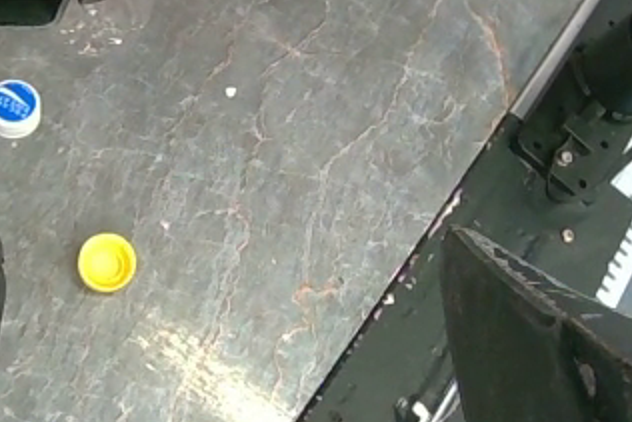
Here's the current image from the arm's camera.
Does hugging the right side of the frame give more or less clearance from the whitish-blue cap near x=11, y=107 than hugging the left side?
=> More.
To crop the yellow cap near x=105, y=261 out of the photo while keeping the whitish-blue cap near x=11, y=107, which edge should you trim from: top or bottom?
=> Bottom.
